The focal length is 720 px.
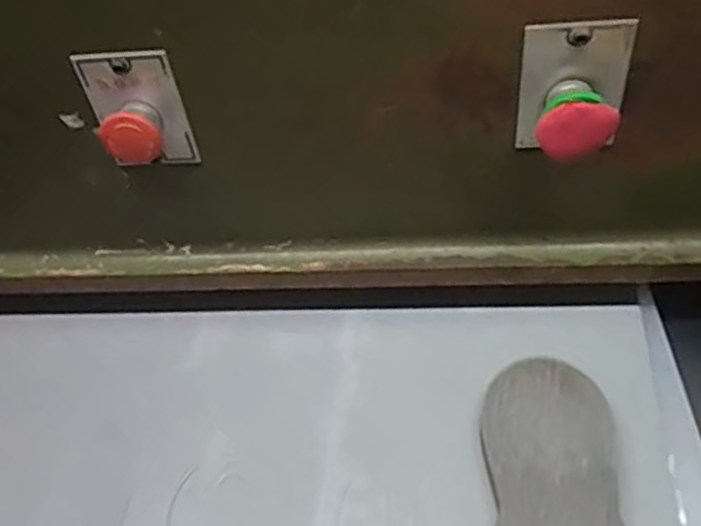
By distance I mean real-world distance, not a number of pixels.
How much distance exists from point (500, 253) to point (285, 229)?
16.1cm

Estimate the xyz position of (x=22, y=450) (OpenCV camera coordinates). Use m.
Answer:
(-0.241, 0.136, 0.532)

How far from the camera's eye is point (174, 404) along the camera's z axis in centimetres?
55.2

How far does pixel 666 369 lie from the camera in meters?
0.517

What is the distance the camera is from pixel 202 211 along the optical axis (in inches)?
21.56

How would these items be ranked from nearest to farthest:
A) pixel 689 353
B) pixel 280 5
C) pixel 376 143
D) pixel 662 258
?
1. pixel 280 5
2. pixel 376 143
3. pixel 662 258
4. pixel 689 353

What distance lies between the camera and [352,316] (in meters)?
0.573

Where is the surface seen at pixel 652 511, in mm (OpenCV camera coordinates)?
(188, 154, 469)

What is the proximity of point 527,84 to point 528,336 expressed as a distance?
19.0cm

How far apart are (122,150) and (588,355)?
34.9 centimetres

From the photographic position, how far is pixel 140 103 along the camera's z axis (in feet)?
1.485

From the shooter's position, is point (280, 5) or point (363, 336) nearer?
point (280, 5)

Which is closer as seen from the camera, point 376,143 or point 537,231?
point 376,143

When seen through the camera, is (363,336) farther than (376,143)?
Yes

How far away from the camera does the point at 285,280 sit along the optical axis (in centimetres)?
54.7

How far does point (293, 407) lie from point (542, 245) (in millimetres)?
217

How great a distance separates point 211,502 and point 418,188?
25.7 centimetres

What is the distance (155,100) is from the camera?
17.78 inches

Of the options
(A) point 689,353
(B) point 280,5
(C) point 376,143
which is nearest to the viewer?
(B) point 280,5

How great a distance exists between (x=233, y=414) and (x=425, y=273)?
178mm

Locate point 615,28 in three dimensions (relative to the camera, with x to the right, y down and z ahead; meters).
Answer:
(0.147, -0.130, 0.391)

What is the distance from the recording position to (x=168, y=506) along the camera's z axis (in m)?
0.500

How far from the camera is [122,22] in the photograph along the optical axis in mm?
409
